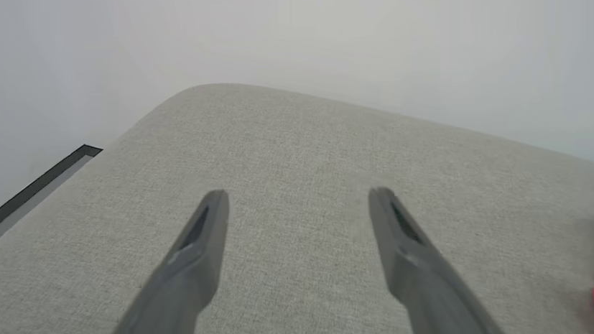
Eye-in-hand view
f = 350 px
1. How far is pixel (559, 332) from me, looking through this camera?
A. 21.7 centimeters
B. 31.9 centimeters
A
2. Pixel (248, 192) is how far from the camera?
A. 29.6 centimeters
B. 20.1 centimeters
A
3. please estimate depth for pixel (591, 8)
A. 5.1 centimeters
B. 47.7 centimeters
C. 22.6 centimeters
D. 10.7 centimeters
B
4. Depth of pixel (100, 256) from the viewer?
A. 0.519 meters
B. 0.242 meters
B
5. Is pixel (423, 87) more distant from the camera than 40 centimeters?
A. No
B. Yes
B
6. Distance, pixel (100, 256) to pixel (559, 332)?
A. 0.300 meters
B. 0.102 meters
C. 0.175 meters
A
